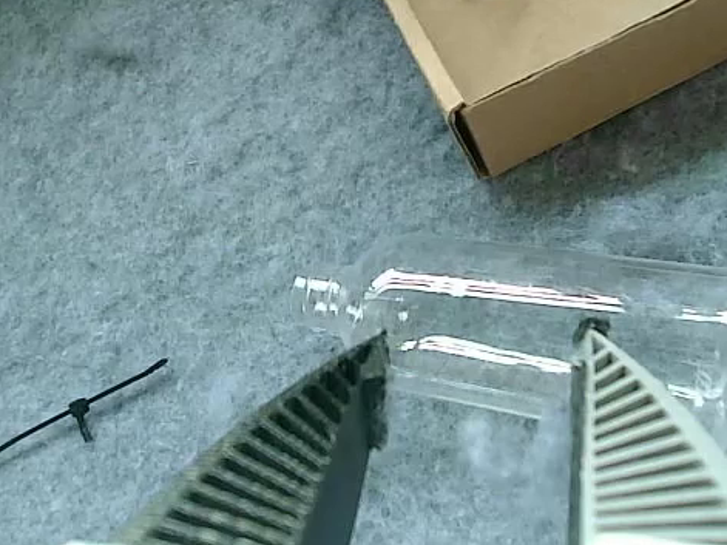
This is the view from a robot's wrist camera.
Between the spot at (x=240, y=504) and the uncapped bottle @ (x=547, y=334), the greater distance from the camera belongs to the uncapped bottle @ (x=547, y=334).
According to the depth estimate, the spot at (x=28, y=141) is 285 mm from the camera.
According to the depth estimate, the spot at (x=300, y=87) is 243 mm from the camera.
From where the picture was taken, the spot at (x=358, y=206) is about 221 mm away.
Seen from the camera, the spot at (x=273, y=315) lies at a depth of 221 mm.
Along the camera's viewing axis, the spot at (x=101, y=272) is 252 mm out.
